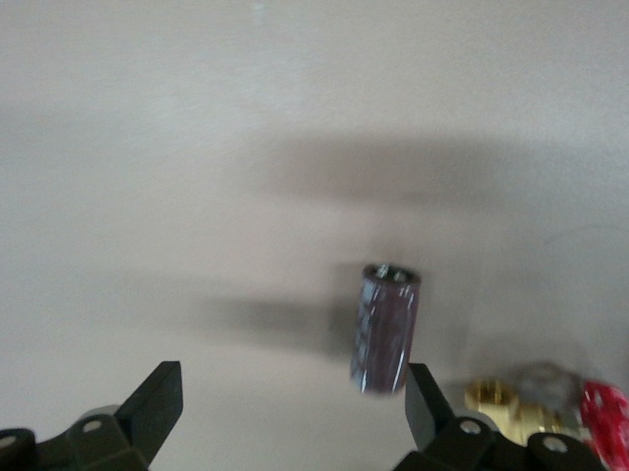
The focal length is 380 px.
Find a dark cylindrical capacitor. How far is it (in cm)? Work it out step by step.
Pixel: (389, 293)
Endpoints: (377, 392), (393, 266)
Apparent size = √((393 - 377)² + (392 - 266)²) = 127 px
Physical size ≈ 6.6 cm
Depth = focal length · physical size / apparent size = 380 · 6.6 / 127 = 19.7 cm
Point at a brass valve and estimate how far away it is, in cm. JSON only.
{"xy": [494, 397], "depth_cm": 20.3}
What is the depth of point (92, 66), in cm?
19.1
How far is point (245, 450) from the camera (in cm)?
24.2
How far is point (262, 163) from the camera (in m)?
0.197
